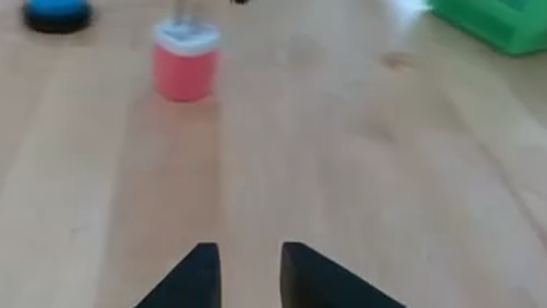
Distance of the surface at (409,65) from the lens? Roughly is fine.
around 36 cm
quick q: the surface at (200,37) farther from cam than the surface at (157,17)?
nope
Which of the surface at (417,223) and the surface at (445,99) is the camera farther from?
the surface at (445,99)
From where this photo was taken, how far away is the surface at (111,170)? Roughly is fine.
around 23 cm
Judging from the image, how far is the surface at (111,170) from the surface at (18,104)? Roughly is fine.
around 7 cm
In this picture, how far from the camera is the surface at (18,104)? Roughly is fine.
around 26 cm
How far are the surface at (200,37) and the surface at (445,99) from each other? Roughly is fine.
around 15 cm
